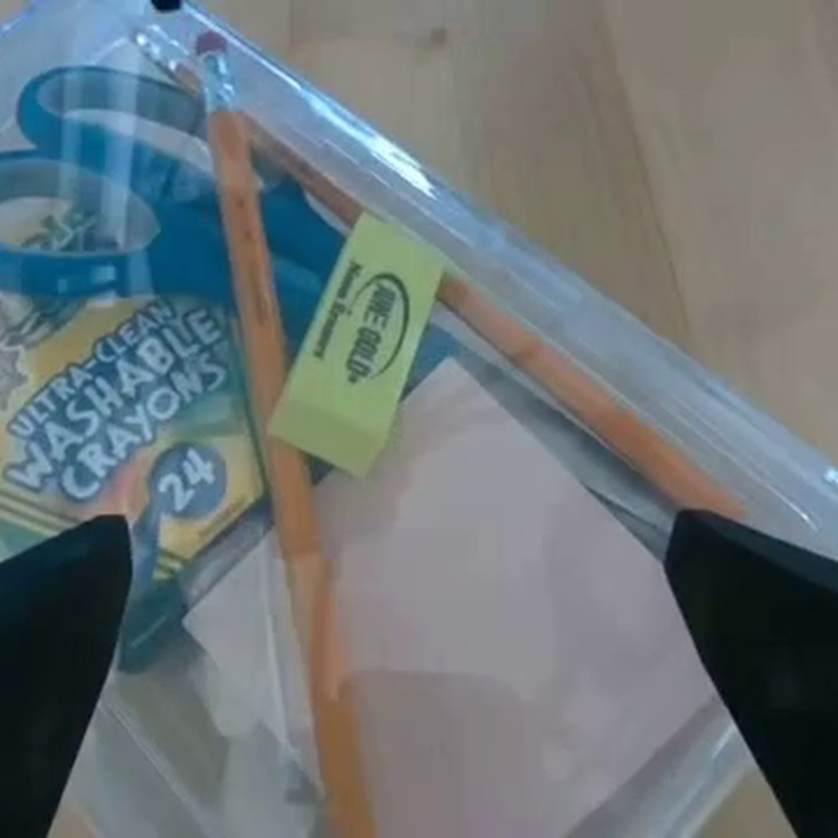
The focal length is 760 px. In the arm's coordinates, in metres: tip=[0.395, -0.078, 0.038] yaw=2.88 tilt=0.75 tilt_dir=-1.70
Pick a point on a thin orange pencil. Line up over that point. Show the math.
Thin orange pencil: at (289, 489)
Where the gripper would land: (403, 609)
Error right in the image ≈ -0.023 m
Error up in the image ≈ 0.023 m
Image right, in the arm's axes = (cos(yaw), sin(yaw)) = (cos(2.88), sin(2.88)) = (-0.966, 0.259)
Image up, in the arm's axes = (-sin(yaw), cos(yaw)) = (-0.259, -0.966)
Move = error right × image right + error up × image up = -0.023 × (-0.966, 0.259) + 0.023 × (-0.259, -0.966) = (0.016, -0.028) m
Goal = tip + move = (0.395, -0.078) + (0.016, -0.028) = (0.411, -0.106) m
Length of the move = √(0.016² + (-0.028)²) = 0.032 m
Lined up before moving (within 0.02 m)? 0.032 ≥ 0.02, so no
